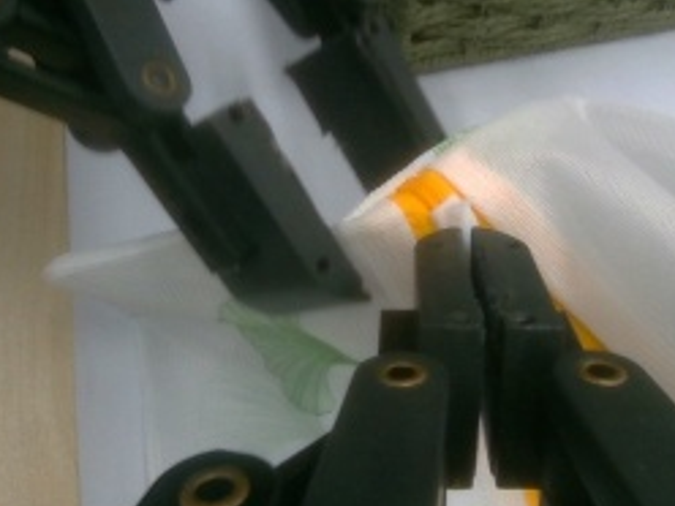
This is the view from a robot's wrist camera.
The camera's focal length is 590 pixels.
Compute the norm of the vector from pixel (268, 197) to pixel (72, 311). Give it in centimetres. Approximately 11 centimeters
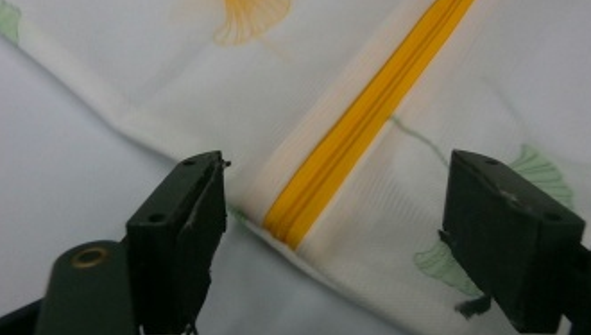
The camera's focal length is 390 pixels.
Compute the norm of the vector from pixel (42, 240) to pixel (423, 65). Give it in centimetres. Approximately 14 centimeters
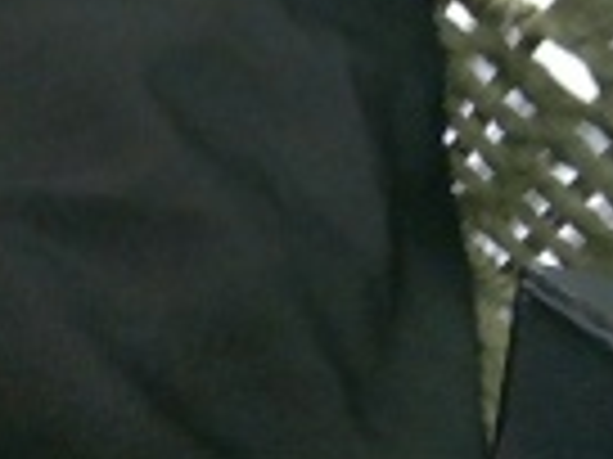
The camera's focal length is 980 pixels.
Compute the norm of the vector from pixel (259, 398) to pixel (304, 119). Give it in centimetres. Approximately 6 centimeters
